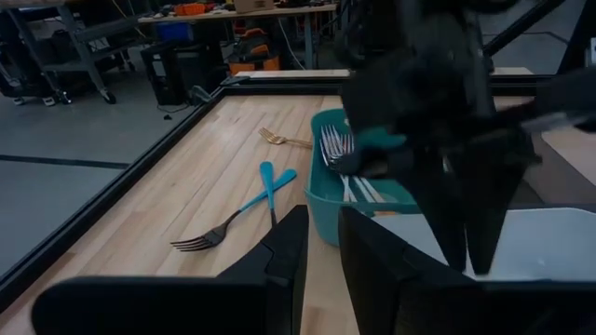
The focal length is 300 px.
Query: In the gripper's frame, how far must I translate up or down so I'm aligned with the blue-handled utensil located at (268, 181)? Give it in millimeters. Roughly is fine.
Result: down 111 mm
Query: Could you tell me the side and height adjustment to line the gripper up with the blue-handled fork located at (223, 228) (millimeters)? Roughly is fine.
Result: left 106 mm, down 139 mm
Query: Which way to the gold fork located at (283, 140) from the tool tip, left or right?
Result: left
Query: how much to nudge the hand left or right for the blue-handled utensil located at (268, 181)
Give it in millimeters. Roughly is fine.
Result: left 57 mm
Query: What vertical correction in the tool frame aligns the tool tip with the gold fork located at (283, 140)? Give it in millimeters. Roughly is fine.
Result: down 78 mm
